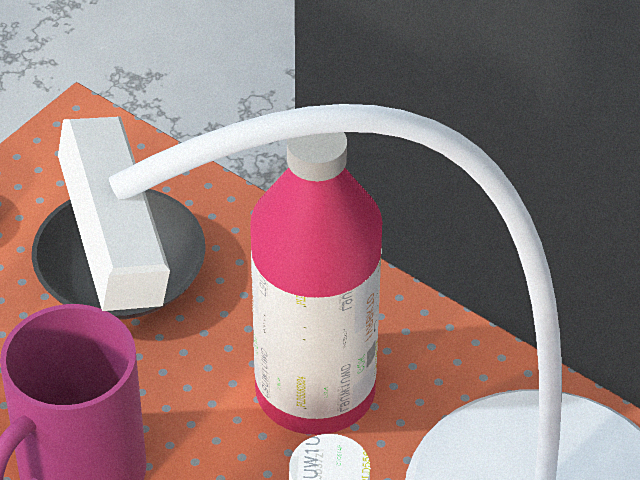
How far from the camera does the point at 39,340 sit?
3.663 ft

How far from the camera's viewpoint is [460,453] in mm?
1144

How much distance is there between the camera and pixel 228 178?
1.30 m

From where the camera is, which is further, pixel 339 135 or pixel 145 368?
pixel 145 368

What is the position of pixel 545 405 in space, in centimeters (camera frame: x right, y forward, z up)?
(11.3, 105.8, -8.3)

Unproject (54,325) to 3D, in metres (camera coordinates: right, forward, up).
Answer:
(-0.140, 1.114, -0.045)

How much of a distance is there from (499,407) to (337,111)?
0.35 meters

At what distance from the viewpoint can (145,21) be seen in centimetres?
231.3

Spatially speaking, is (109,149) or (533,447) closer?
(109,149)

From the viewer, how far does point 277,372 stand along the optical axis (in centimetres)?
114.3

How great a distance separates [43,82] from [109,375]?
3.764 ft

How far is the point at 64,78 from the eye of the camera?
7.391ft

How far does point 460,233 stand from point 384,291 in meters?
0.38

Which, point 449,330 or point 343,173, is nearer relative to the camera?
point 343,173

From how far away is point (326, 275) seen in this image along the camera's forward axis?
1.07 metres

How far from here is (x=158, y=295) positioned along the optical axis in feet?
2.78

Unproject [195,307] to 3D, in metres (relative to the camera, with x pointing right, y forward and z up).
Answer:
(-0.073, 1.235, -0.040)

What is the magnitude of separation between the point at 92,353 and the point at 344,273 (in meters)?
0.15

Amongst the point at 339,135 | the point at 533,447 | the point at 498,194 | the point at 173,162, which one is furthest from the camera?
the point at 533,447

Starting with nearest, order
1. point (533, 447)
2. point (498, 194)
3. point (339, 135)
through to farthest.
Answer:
point (498, 194) < point (339, 135) < point (533, 447)

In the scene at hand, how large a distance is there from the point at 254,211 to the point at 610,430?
0.23 metres

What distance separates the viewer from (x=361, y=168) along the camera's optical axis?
1649 millimetres

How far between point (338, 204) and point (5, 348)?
189 millimetres
